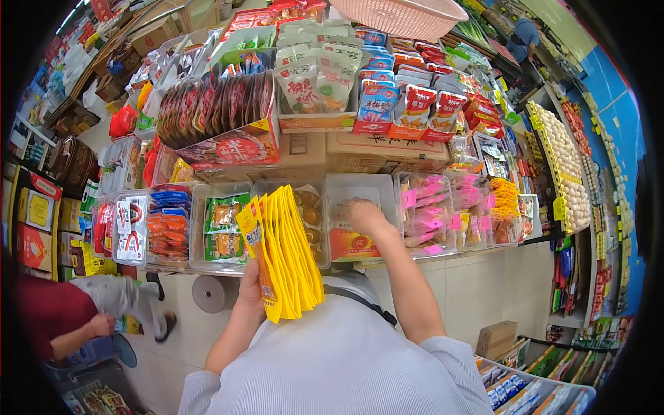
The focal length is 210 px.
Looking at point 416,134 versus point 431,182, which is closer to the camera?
point 416,134

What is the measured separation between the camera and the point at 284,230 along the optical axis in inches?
11.44

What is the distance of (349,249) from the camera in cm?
50.1

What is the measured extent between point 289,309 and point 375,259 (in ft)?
0.966

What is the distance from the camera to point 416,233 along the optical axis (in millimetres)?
443

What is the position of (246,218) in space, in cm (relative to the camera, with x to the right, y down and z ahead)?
(-13.4, 1.4, 33.3)

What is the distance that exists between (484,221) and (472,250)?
9.4 cm

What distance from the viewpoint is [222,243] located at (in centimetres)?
46.8

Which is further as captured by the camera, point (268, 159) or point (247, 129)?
point (268, 159)

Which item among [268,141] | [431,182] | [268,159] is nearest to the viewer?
[268,141]

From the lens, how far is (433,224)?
42.5 cm

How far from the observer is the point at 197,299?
100.9 cm

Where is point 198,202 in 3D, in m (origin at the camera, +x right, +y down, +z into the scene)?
(-0.324, -0.017, 0.463)

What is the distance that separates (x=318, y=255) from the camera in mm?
487

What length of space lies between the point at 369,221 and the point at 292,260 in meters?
0.188

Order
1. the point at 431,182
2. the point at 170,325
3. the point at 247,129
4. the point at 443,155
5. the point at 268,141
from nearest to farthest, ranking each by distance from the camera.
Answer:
the point at 247,129, the point at 268,141, the point at 443,155, the point at 431,182, the point at 170,325

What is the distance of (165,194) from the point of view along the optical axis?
1.286 ft

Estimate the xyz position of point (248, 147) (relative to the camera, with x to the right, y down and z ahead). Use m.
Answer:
(-0.124, -0.099, 0.310)

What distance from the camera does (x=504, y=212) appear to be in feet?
1.513

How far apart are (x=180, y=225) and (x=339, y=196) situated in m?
0.411

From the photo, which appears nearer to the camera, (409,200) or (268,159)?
(268,159)

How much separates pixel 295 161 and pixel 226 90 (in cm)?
18.6

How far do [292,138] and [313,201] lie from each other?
0.510ft
